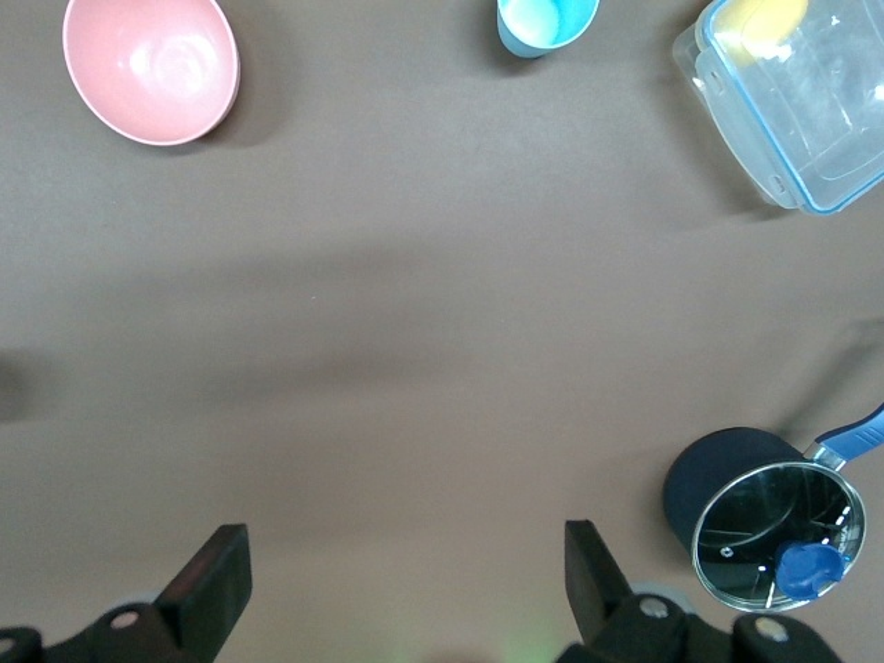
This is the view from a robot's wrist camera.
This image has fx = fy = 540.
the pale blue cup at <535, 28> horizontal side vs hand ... Right
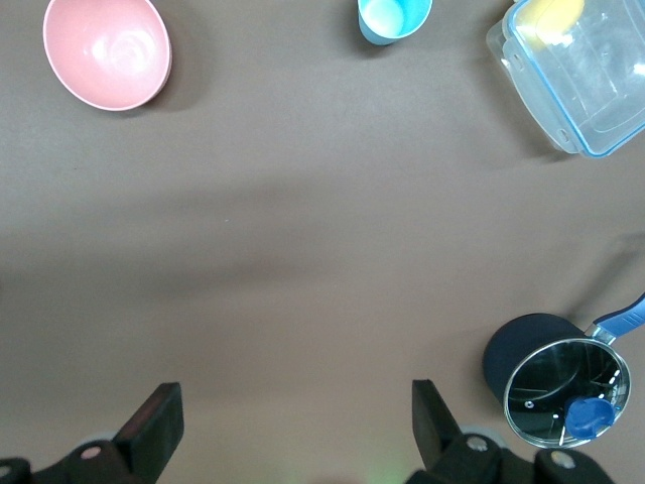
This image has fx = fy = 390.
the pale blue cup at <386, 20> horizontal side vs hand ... Right
